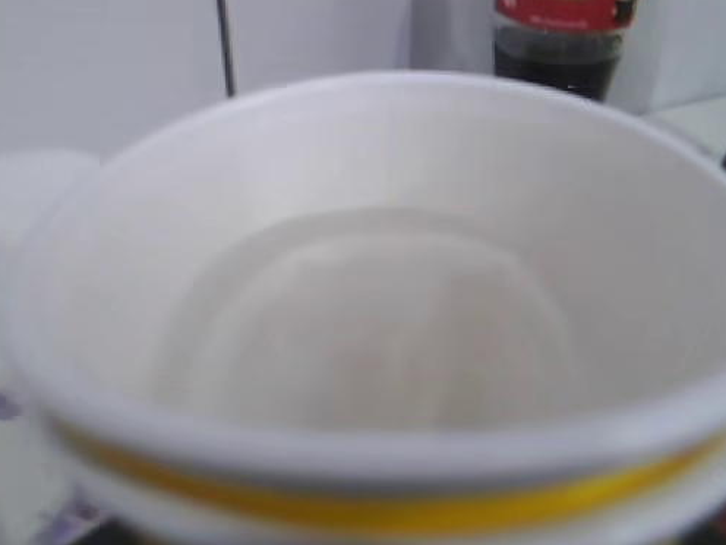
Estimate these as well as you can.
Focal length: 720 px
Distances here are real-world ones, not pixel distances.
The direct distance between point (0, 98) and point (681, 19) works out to 0.400 meters.
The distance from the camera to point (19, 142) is 0.344 meters.
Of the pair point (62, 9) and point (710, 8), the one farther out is point (710, 8).
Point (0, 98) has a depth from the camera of 0.330 meters.
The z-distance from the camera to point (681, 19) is 0.456 meters.
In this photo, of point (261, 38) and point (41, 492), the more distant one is point (261, 38).
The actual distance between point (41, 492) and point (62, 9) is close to 0.220 meters.
